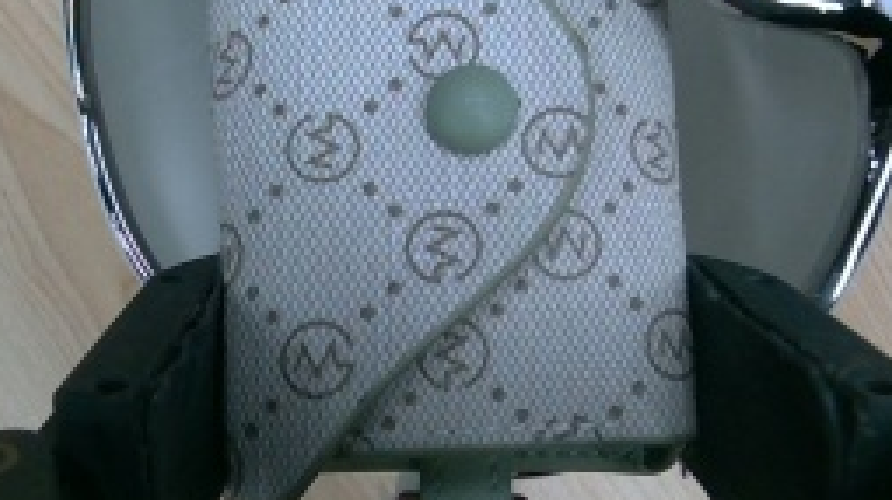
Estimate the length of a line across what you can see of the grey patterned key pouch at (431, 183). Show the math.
Physical size ≈ 5.1 cm
Edge pixels: (226, 192), (674, 173)
Size in pixels = √((674 − 226)² + (192 − 173)²) = 448 px
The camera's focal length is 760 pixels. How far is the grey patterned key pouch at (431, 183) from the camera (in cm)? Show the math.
Distance from the camera = focal length × physical size ÷ size in pixels = 760 × 5.1 ÷ 448 = 8.7 cm
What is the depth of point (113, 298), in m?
0.20
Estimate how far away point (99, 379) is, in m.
0.07
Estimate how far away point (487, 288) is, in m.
0.08
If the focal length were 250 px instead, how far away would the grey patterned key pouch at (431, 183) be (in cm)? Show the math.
Distance from the camera = focal length × physical size ÷ size in pixels = 250 × 5.1 ÷ 448 = 2.8 cm
